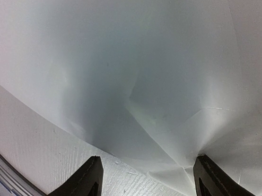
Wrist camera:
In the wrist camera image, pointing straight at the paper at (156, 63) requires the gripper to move up.
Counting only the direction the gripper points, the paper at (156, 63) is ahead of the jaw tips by 0.017 meters.
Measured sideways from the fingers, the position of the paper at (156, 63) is 0.002 meters to the right.
